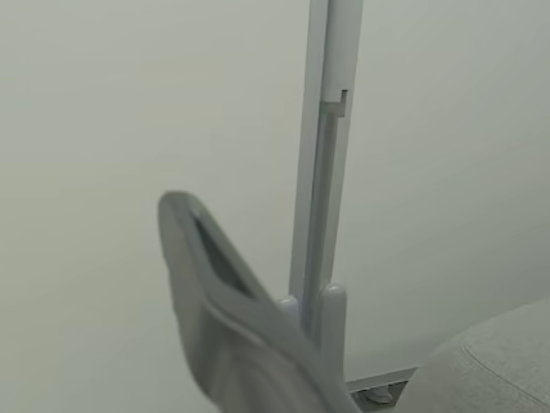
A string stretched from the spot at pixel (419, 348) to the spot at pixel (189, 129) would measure 55.7 centimeters.
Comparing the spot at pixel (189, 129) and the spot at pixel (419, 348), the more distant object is the spot at pixel (419, 348).
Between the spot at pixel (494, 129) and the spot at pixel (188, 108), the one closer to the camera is the spot at pixel (188, 108).
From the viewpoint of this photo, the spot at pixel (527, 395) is 56.1 centimeters away.
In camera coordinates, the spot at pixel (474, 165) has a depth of 100.9 centimeters.
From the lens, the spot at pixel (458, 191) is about 100.4 centimeters away.
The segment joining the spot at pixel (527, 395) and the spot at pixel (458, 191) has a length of 47.7 centimeters.
